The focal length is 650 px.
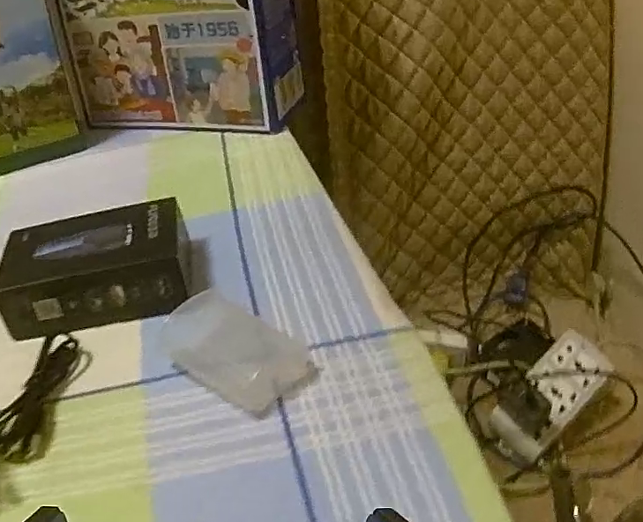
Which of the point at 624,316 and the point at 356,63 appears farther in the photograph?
the point at 624,316

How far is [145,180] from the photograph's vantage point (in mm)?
581

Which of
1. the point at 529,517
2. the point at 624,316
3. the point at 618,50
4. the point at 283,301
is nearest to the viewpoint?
the point at 283,301

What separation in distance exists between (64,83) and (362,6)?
32.5cm

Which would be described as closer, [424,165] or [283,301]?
[283,301]

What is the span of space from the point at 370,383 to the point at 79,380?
0.571ft

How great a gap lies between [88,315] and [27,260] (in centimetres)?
5.7

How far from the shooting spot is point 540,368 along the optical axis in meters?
0.711

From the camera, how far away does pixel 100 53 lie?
632mm

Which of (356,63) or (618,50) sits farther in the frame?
(618,50)

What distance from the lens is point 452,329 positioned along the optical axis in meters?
0.845

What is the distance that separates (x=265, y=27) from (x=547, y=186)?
0.458 metres

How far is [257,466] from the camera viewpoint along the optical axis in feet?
1.047

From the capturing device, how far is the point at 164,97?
64.3 cm

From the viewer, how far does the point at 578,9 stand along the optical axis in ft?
2.477

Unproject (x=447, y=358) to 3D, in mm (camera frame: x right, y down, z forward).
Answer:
(154, 114, 787)

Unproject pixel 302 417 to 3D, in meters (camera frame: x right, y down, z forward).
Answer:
(-0.009, 0.083, 0.346)

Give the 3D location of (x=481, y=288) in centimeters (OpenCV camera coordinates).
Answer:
(21.8, 3.3, 88.3)

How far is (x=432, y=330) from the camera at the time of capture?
2.739 feet

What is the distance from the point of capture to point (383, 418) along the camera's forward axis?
344 mm

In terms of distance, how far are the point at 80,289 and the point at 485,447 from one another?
49.8 cm

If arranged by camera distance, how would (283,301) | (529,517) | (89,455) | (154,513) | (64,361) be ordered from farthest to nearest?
(529,517) > (283,301) > (64,361) > (89,455) > (154,513)

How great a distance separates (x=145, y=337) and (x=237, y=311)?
0.061 m
